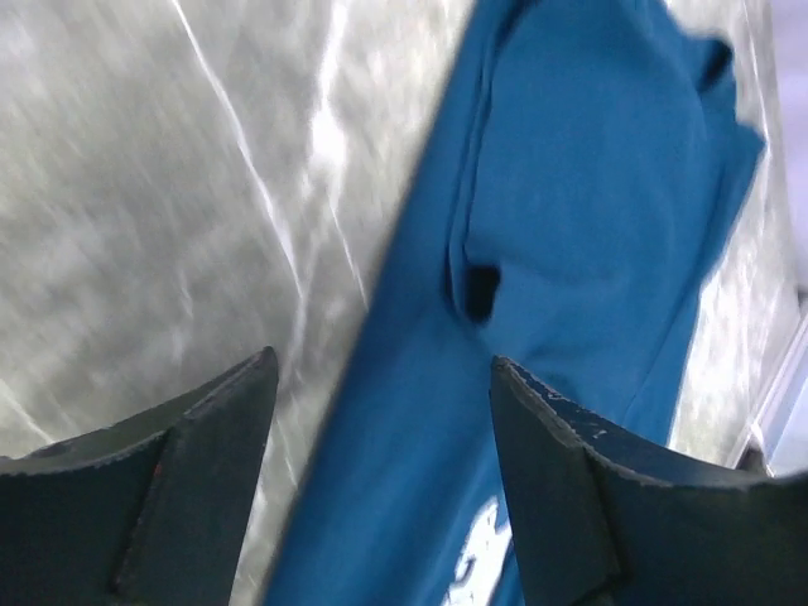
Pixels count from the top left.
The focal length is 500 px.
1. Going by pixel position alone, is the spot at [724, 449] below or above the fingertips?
Below
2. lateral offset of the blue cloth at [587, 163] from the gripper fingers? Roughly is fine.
Right by 9 cm
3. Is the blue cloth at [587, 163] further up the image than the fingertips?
Yes
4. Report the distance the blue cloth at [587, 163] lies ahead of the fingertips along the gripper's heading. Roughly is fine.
12 cm
